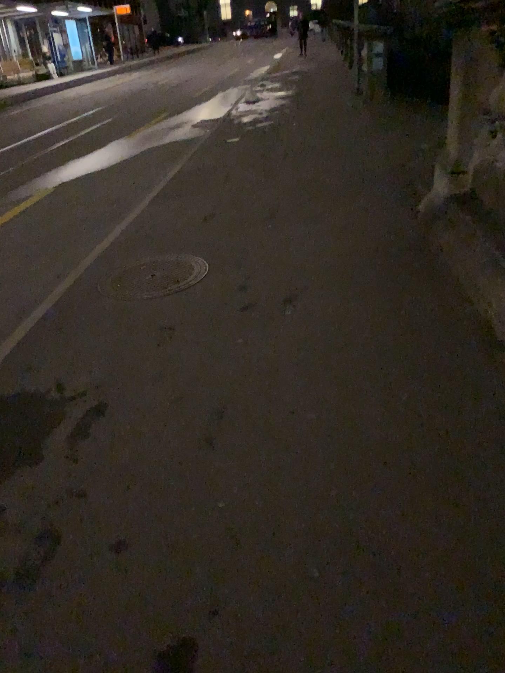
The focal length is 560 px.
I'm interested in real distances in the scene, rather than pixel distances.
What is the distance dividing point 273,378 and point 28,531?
1126 millimetres

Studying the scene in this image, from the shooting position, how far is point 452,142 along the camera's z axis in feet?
11.1

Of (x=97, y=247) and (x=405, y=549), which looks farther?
(x=97, y=247)

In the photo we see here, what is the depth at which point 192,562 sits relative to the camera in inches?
64.6

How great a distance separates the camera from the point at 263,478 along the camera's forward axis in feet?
6.29

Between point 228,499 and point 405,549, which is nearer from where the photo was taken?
point 405,549

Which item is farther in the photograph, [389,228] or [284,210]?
[284,210]

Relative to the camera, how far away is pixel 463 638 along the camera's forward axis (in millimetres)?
1345

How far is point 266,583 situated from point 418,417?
2.91 feet

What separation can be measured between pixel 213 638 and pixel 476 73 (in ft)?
10.6

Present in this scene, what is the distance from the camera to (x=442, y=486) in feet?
5.83

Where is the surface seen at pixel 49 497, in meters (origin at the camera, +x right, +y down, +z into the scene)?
(-0.71, 0.59, 1.96)

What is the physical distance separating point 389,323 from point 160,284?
1.52m

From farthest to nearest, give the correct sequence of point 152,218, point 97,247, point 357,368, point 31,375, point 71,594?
point 152,218
point 97,247
point 31,375
point 357,368
point 71,594

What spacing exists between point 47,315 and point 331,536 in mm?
2354

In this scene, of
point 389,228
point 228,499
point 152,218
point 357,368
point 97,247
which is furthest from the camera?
point 152,218

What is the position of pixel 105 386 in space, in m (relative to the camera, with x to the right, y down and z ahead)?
(-0.67, 0.26, 2.56)

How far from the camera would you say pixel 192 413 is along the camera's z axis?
2295mm

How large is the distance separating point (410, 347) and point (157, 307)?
4.81ft

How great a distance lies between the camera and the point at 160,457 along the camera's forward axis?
2076 millimetres

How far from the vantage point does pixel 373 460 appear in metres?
1.93

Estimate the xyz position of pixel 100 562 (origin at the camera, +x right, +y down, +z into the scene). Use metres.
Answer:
(-0.45, 0.70, 1.67)

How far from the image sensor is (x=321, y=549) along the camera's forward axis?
5.34 feet
